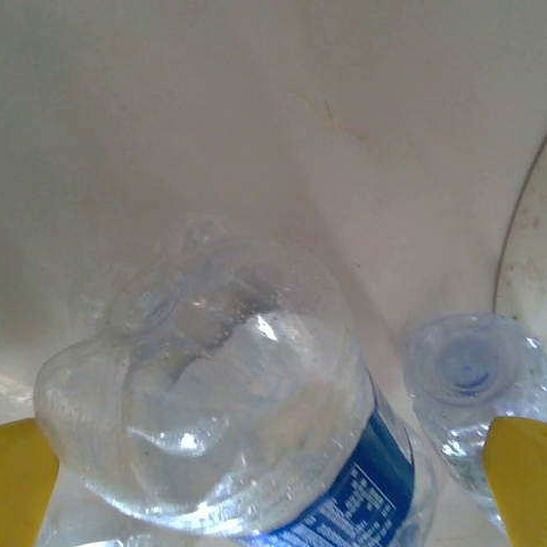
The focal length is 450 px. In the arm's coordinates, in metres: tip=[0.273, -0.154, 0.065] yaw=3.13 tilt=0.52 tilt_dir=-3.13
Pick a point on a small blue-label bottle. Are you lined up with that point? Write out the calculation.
Small blue-label bottle: at (225, 422)
Spot straight below the gripper: (266, 438)
Gap right in the image: about -0.006 m
Gap up in the image: about 0.002 m
Image right, in the arm's axes = (cos(yaw), sin(yaw)) = (cos(3.13), sin(3.13)) = (-1.000, 0.012)
Image up, in the arm's axes = (-sin(yaw), cos(yaw)) = (-0.012, -1.000)
Move = gap right * image right + gap up * image up = -0.006 * (-1.000, 0.012) + 0.002 * (-0.012, -1.000) = (0.006, -0.002) m
New position = tip + move = (0.273, -0.154) + (0.006, -0.002) = (0.279, -0.156) m
Distance to move = sqrt(0.006^2 + (-0.002)^2) = 0.006 m
Lined up (within 0.02 m)? 0.006 < 0.02, so yes
